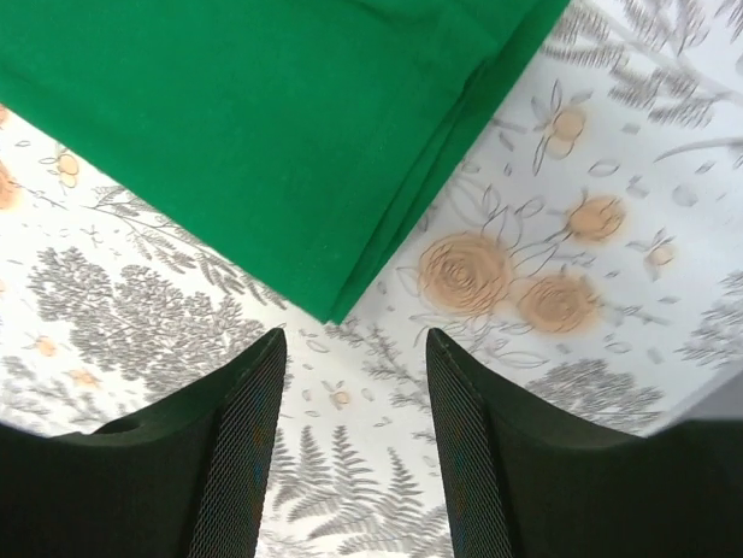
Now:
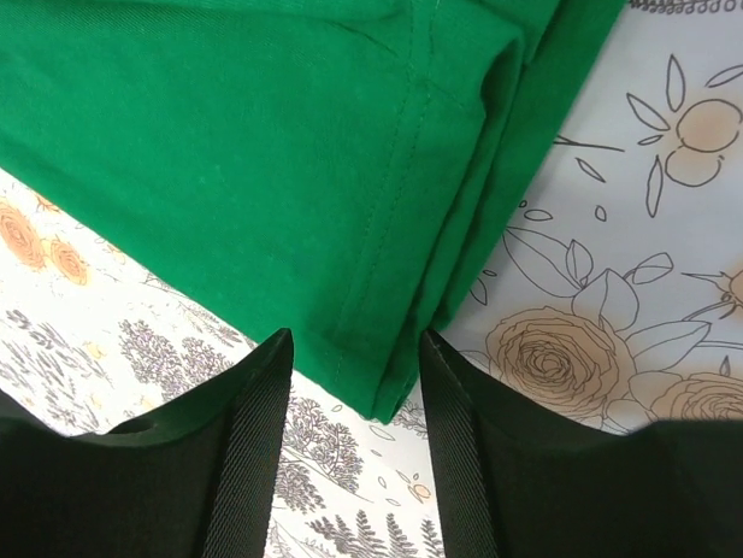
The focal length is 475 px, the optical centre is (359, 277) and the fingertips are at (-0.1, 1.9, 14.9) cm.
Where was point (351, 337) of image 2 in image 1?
[325, 250]
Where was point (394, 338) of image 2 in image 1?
[359, 253]
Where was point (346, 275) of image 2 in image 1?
[329, 200]
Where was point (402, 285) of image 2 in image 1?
[374, 208]
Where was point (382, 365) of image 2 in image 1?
[345, 276]
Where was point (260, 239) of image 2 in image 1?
[255, 167]
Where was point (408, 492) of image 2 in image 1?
[329, 401]
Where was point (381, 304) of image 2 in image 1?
[354, 223]
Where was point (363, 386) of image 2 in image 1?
[326, 291]
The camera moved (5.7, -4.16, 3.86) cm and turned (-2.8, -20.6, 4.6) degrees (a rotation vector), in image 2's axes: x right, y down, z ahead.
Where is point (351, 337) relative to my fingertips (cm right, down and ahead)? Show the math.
Match in image 1: (325, 250)
Lens distortion: small
With the camera's turn undone = (325, 250) rotated by (2.8, 20.6, -4.6) degrees = (497, 221)
Shift in x = 497 − 351 = 146 px
Pixels from centre = 497 − 359 = 138 px
Depth = (focal length × move right − pixels from centre × move ahead) / shift = (475 × 5.7 − 138 × 3.86) / 146 = (2707.5 − 532.68) / 146 = 2174.82 / 146 = 14.9 cm
Right of the camera = (x − centre x) × depth / focal length = (351 − 359) × 14.9 / 475 = -0.3 cm
Down from the camera = (y − centre y) × depth / focal length = (337 − 277) × 14.9 / 475 = 1.9 cm
From the fingertips = (right, down, depth) − fingertips = (-0.3, 1.9, 14.9) − (-0.1, 1.9, 14.9) = (-0.2, 0.0, 0.0) cm
Would the fingertips close on that exact spot? yes
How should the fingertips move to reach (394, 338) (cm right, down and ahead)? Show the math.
Match in image 1: (359, 253)
Lens distortion: small
With the camera's turn undone = (359, 253) rotated by (2.8, 20.6, -4.6) degrees = (535, 220)
Shift in x = 535 − 394 = 141 px
Pixels from centre = 535 − 359 = 176 px
Depth = (focal length × move right − pixels from centre × move ahead) / shift = (475 × 5.7 − 176 × 3.86) / 141 = (2707.5 − 679.36) / 141 = 2028.14 / 141 = 14.4 cm
Right of the camera = (x − centre x) × depth / focal length = (394 − 359) × 14.4 / 475 = 1.1 cm
Down from the camera = (y − centre y) × depth / focal length = (338 − 277) × 14.4 / 475 = 1.8 cm
From the fingertips = (right, down, depth) − fingertips = (1.1, 1.8, 14.4) − (-0.1, 1.9, 14.9) = (1.2, -0.1, -0.5) cm
Would the fingertips close on that exact spot? yes
